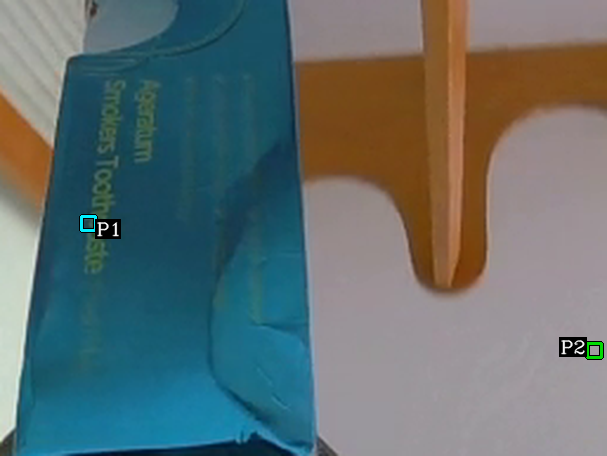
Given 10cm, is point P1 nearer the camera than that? No.
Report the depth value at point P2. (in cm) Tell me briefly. The depth at point P2 is 67.1cm.
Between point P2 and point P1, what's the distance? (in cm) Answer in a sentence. The vector from point P2 to point P1 has a length of 59.2cm.
